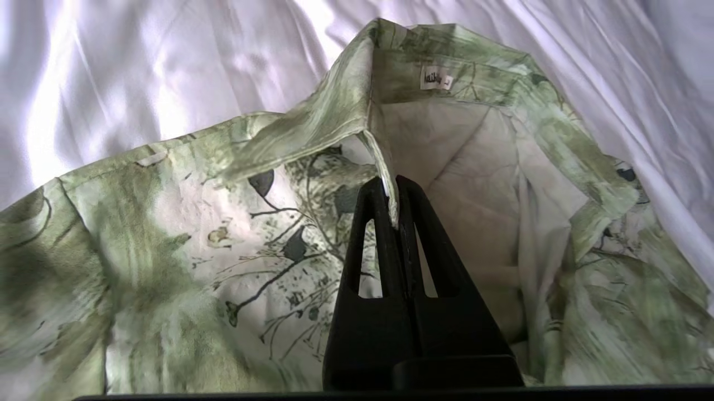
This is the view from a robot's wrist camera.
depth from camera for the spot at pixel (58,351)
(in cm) Its depth is about 13.7 cm.
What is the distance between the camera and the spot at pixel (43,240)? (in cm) I'd say 16.5 cm.
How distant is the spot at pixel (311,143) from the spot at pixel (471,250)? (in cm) I get 14.6 cm.
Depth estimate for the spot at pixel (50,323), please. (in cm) Maybe 14.4 cm.
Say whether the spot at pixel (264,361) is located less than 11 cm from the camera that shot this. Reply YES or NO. NO
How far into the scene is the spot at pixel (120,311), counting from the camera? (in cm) Looks like 15.4 cm.
